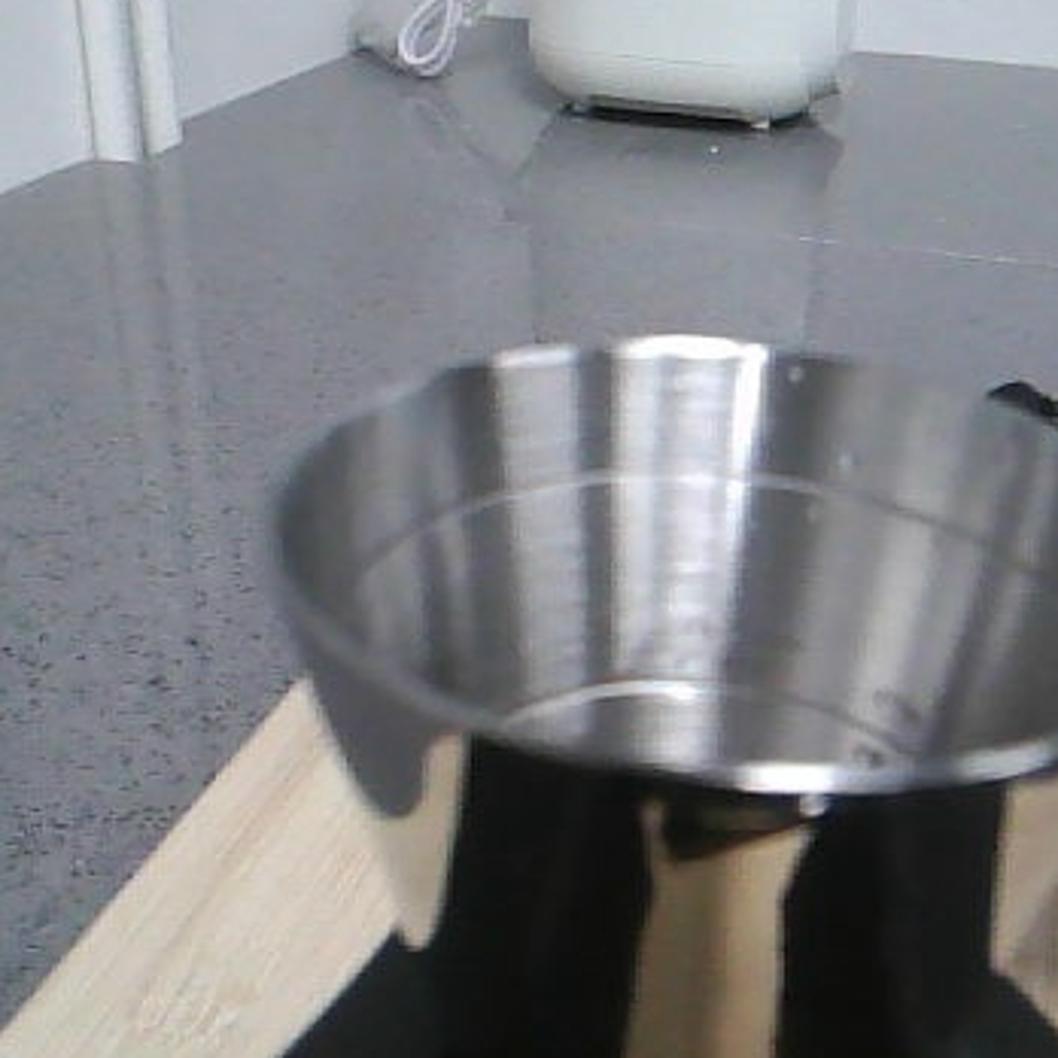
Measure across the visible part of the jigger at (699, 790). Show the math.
True size ≈ 4.6 cm
Endpoints: (280, 502), (979, 982)
Size in pixels = √((979 − 280)² + (982 − 502)²) = 848 px
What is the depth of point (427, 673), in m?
0.103
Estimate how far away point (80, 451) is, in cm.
48.4
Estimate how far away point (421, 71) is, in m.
1.053
